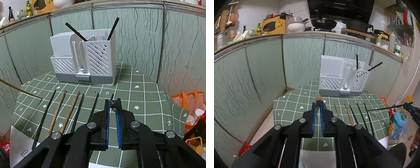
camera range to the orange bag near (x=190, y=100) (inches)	20
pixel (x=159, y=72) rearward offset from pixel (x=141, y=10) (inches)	6
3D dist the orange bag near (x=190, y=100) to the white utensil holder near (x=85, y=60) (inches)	24
